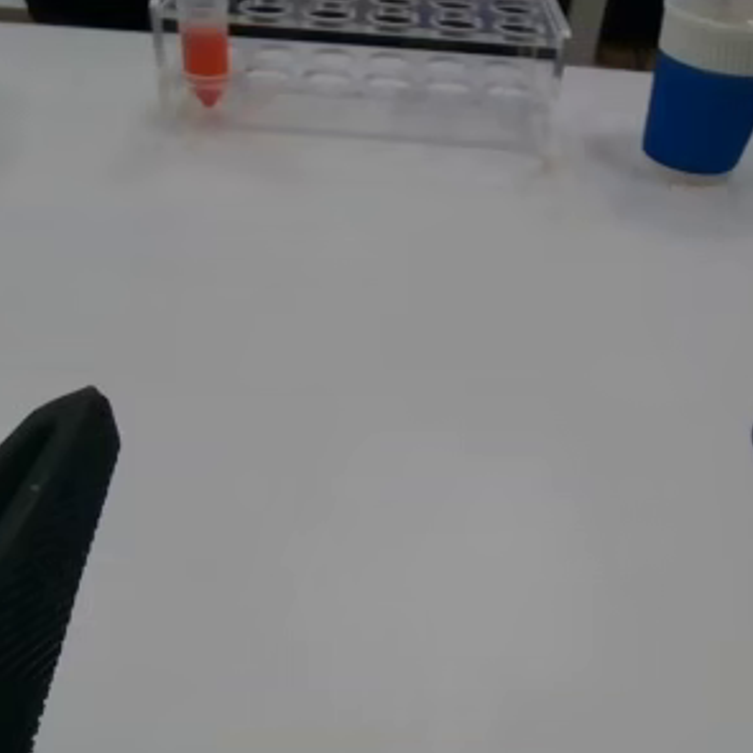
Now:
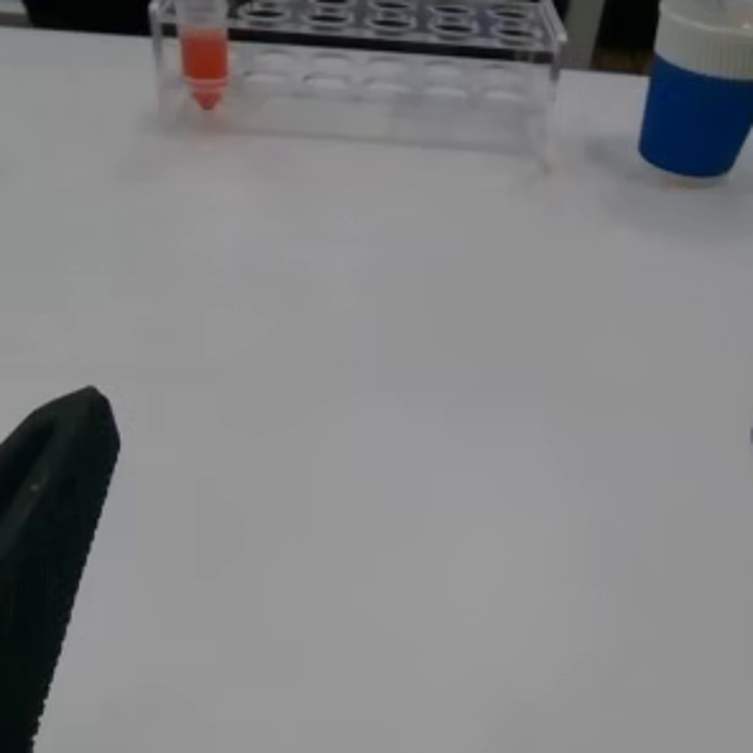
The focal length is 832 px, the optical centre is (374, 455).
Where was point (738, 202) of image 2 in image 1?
[744, 200]
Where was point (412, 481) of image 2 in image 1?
[413, 482]
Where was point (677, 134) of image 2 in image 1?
[682, 130]
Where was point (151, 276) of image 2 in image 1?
[151, 275]
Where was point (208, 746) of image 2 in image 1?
[207, 751]
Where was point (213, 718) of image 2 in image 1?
[212, 722]
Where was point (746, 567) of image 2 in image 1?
[750, 570]
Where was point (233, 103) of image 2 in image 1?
[234, 99]
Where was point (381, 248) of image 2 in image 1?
[383, 246]
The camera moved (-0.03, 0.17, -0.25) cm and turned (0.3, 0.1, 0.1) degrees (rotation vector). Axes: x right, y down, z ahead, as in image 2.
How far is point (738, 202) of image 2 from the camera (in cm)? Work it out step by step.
Match in image 1: (744, 200)
Lens distortion: small
Corrected for the turn = (744, 200) rotated by (-0.3, -0.1, -0.1) degrees = (741, 204)
Disparity in x = 741 − 738 = 3 px, too small to triangulate
Depth ≈ 49.1 cm
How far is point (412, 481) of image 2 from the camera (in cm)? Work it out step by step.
Match in image 1: (413, 482)
Lens distortion: small
Corrected for the turn = (413, 482) rotated by (-0.3, -0.1, -0.1) degrees = (412, 486)
Disparity in y = 486 − 481 = 5 px, too small to triangulate
Depth ≈ 30.9 cm
